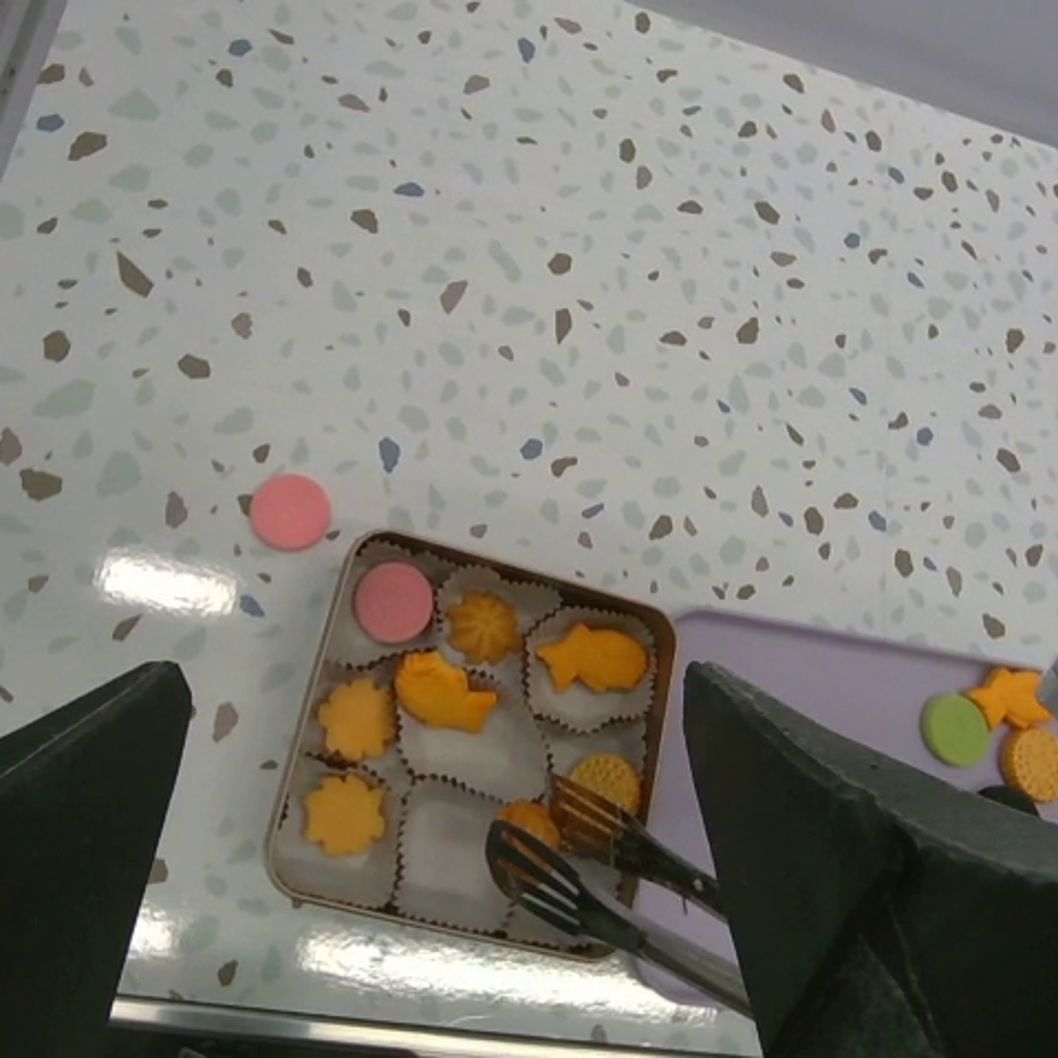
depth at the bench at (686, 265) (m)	0.60
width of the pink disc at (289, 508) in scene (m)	0.04
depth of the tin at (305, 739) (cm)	45
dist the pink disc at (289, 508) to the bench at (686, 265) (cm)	32
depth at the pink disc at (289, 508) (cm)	49
